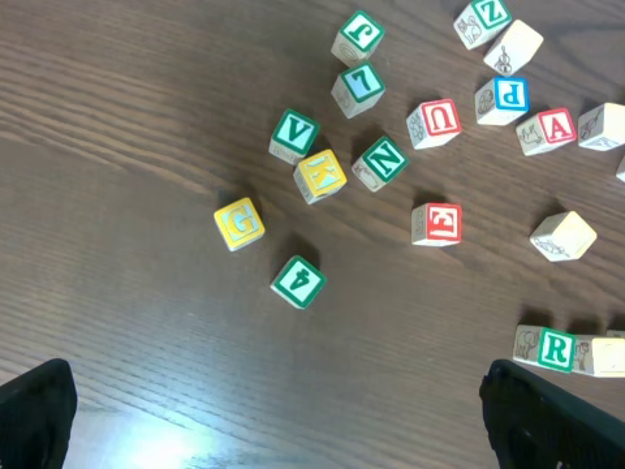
distance from camera to the cube @ (x=563, y=239) (cm): 34.4
the cube @ (x=563, y=239) left-right offset (cm): right: 23.6
